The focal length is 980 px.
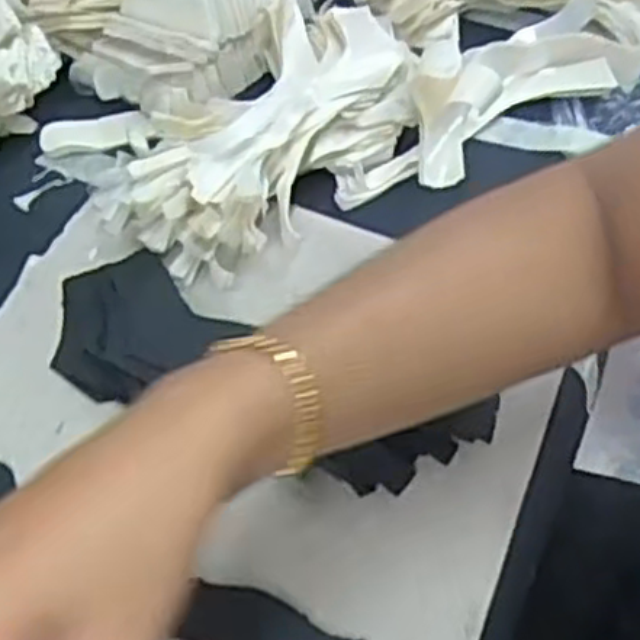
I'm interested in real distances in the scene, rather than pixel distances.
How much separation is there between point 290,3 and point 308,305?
0.29 meters

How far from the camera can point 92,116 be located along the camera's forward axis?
578mm

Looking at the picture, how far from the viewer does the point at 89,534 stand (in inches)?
10.25

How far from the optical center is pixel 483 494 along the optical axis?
44.5 centimetres

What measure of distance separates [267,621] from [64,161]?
289 millimetres

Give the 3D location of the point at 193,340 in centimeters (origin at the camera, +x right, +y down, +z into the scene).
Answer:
(-6.1, 1.0, 47.3)

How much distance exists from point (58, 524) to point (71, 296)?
10.18 inches

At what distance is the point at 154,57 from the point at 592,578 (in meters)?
0.38

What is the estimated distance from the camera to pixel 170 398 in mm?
296

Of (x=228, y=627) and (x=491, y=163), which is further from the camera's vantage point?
(x=491, y=163)

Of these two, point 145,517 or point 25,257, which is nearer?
point 145,517

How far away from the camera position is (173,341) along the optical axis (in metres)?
0.47

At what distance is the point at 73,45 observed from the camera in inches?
22.90

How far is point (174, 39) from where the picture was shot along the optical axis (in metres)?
0.55

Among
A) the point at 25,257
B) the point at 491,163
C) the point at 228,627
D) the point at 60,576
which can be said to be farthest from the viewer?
the point at 491,163

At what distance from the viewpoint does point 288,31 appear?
0.57m

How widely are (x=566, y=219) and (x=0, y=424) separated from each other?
0.880 feet

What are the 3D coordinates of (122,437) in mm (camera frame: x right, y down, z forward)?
(-57, 34, 282)

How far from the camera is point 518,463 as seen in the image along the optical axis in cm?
45.5

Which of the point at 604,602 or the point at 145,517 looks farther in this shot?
the point at 604,602

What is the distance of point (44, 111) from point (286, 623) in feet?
1.07

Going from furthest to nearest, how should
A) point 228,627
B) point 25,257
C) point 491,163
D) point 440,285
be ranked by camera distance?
point 491,163 > point 25,257 > point 228,627 > point 440,285

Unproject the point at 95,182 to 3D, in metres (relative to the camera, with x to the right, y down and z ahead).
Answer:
(-0.128, -0.078, 0.545)
